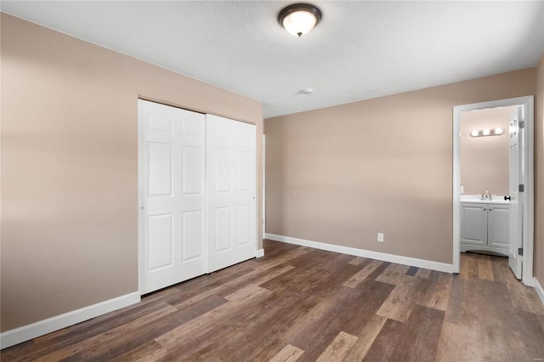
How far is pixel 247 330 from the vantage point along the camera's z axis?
215cm

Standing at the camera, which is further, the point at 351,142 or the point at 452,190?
the point at 351,142

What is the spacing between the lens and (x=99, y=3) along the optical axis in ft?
6.17

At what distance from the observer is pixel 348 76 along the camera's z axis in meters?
3.21

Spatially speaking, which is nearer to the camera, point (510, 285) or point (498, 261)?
point (510, 285)

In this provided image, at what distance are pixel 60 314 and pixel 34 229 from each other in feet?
2.54

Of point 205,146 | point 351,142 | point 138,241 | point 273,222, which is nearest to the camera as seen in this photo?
point 138,241

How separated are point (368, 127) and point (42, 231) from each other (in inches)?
166

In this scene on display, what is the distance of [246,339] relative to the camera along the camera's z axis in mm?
2039

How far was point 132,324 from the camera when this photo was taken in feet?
7.45

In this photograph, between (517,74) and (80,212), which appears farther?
(517,74)

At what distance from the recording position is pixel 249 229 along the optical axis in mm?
4078

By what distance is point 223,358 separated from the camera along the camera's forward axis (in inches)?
71.9

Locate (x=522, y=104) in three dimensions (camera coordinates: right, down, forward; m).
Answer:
(2.98, -0.91, 3.03)

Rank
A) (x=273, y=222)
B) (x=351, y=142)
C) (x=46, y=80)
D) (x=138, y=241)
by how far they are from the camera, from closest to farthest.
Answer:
(x=46, y=80) < (x=138, y=241) < (x=351, y=142) < (x=273, y=222)

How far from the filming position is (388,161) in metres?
3.96

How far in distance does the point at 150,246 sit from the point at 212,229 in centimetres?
87

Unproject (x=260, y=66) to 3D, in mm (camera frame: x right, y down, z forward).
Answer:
(-132, -1311, 2918)

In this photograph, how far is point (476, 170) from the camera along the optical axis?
15.5 ft

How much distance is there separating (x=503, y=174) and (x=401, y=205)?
2.29 meters

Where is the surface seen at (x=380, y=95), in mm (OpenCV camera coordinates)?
(1674, -1319, 3930)

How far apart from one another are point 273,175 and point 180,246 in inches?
105

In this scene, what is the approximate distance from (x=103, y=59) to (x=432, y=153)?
13.5 ft
